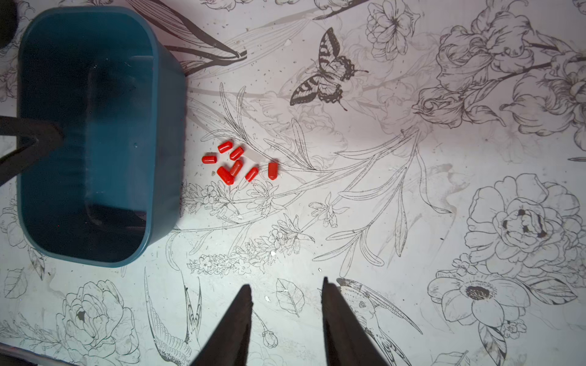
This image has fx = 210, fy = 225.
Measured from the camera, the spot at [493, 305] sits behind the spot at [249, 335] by 13.4 cm.
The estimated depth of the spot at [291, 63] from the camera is 24.4 cm.
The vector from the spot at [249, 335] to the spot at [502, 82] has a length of 31.4 cm.
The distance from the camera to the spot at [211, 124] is 26.1 cm.
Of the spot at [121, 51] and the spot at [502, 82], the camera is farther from the spot at [121, 51].
